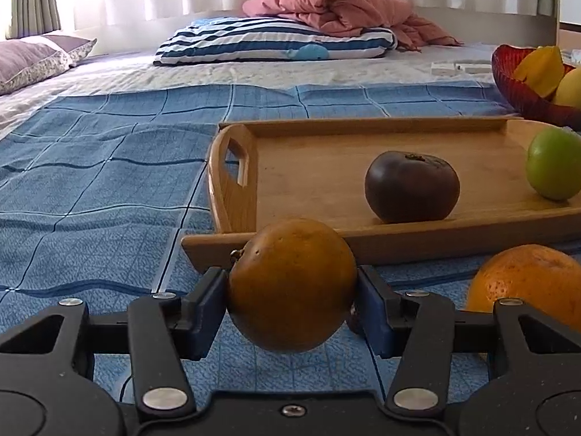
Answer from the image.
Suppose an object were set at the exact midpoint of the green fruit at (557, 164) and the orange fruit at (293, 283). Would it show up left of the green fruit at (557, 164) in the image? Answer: yes
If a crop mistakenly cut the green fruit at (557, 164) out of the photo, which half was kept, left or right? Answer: left
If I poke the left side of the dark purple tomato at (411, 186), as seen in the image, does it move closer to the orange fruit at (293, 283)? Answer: no
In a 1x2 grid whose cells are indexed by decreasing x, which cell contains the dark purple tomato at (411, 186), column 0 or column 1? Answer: column 0
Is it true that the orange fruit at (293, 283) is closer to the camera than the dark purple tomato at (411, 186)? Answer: yes
